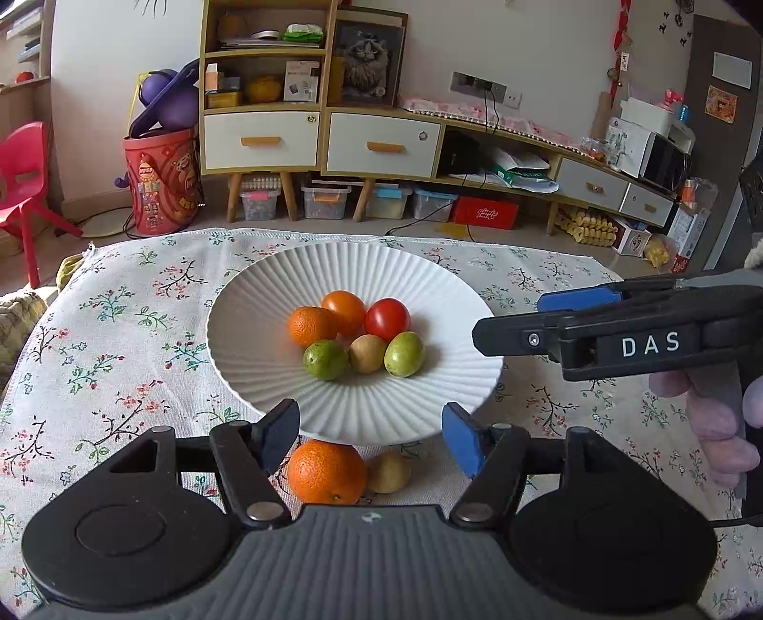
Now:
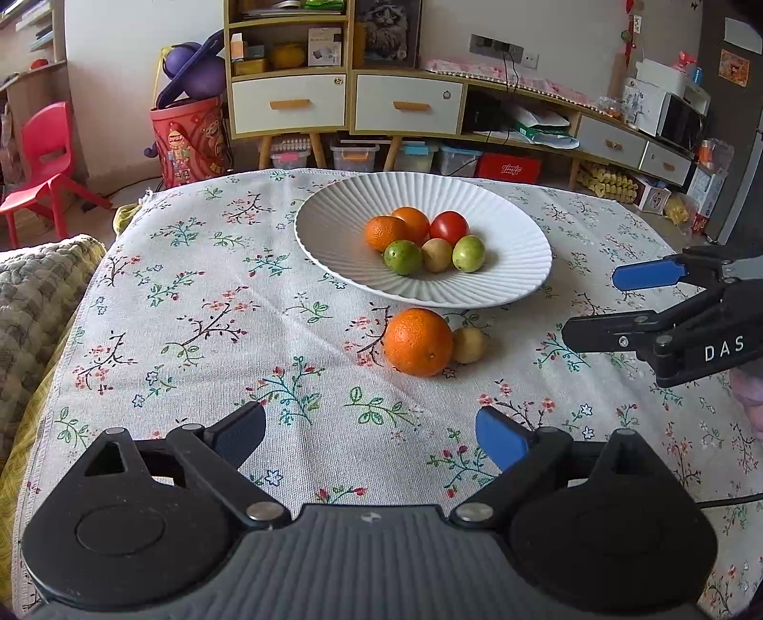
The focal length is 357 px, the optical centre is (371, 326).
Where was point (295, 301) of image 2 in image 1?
[207, 405]
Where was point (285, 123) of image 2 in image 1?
[255, 160]
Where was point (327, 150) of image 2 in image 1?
[298, 191]
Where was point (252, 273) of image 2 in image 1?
[168, 364]
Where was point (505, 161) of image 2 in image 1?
[481, 205]
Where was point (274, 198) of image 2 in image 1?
[208, 266]
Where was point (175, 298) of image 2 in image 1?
[93, 387]
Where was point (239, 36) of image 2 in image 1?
[214, 67]
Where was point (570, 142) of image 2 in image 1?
[549, 186]
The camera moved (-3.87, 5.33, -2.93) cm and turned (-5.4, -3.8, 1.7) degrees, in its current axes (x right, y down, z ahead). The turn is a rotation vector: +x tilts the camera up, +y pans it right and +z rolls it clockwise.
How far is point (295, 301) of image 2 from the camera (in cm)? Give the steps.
In image 1: (207, 405)
Lens distortion: too large to triangulate
Depth by eye ≈ 25.7 cm
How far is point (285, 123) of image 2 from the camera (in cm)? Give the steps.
In image 1: (255, 160)
Lens distortion: too large to triangulate
Depth by eye ≈ 98.1 cm
